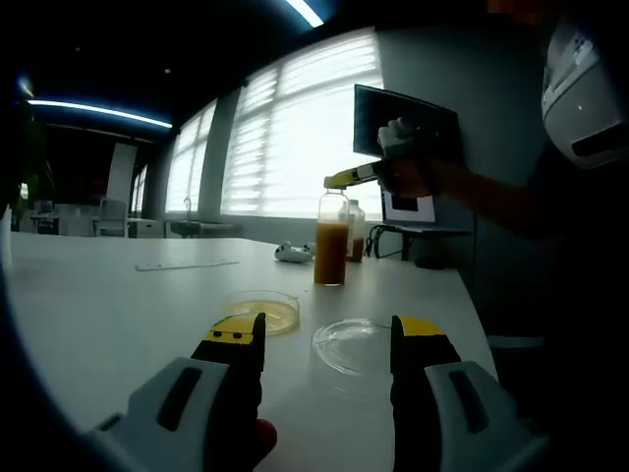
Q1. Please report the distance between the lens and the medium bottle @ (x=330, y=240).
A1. about 0.42 m

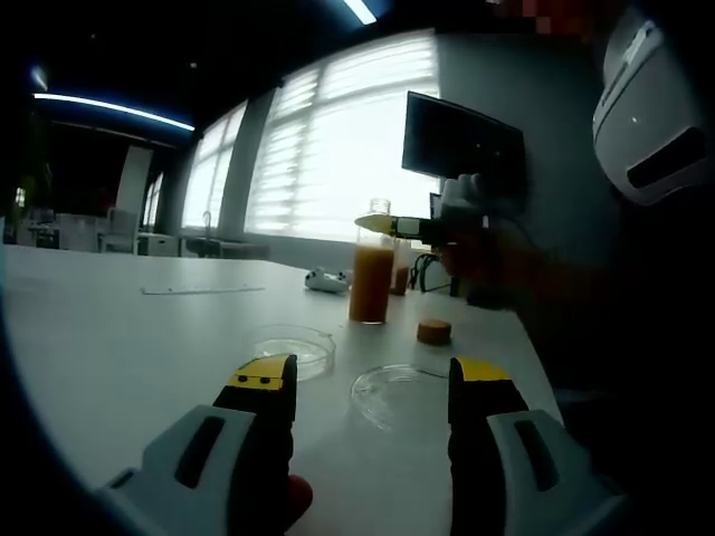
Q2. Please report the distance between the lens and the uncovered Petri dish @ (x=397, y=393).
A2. about 0.20 m

